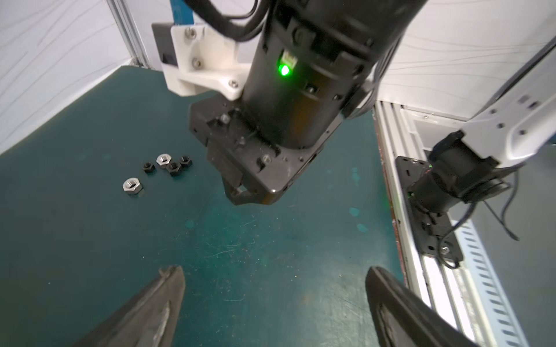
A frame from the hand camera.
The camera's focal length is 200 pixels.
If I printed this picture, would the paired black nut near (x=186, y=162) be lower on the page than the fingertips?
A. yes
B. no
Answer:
B
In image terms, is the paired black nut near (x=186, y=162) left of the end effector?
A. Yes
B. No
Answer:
A
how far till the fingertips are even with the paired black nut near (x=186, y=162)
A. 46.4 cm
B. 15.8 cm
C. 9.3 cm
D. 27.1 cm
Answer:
D
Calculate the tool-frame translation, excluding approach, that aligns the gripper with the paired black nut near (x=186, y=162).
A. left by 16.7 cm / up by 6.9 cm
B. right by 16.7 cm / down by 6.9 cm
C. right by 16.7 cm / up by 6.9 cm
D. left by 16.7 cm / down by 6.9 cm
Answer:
D
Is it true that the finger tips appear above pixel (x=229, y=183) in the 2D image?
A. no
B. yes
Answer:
A
